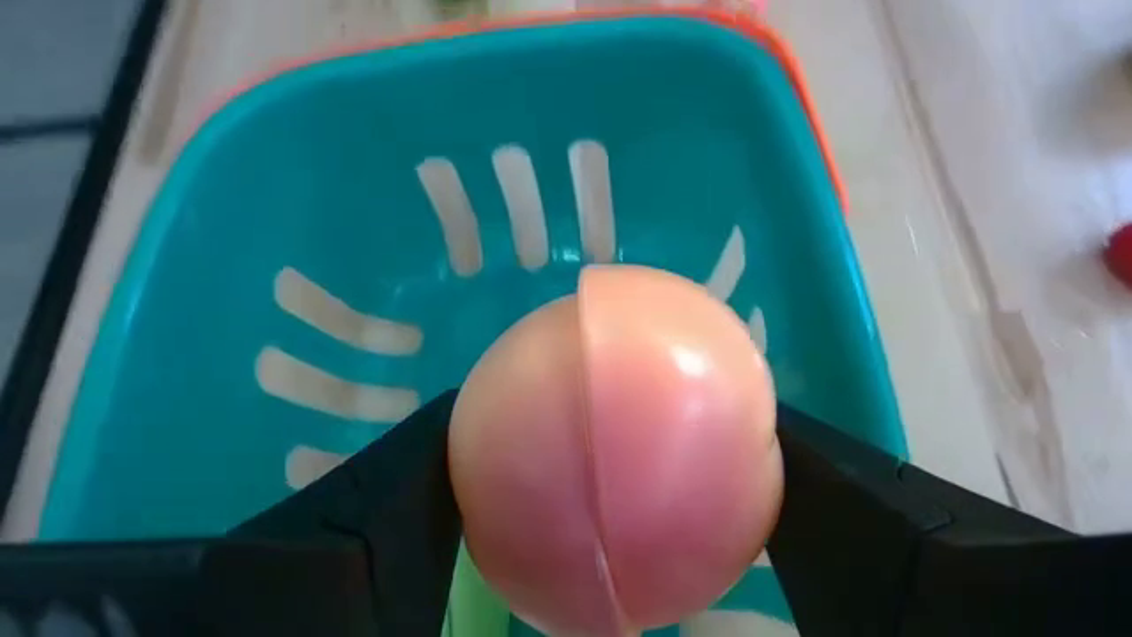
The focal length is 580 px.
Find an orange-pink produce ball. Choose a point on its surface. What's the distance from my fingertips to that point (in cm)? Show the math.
Where the fingertips would meet: at (620, 416), depth ≈ 10.9 cm
Orange-pink produce ball: at (614, 459), depth ≈ 7.2 cm
Forward = object depth − fingertip depth = 7.2 − 10.9 = -3.7 cm
Right of the fingertips ≈ -0.4 cm
Down from the fingertips ≈ -0.1 cm
Distance = √(forward² + right² + down²) = √((-3.7)² + (-0.4)² + (-0.1)²) = 3.7 cm
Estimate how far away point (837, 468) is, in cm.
7.5
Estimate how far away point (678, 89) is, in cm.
16.2
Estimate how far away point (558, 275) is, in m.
0.229
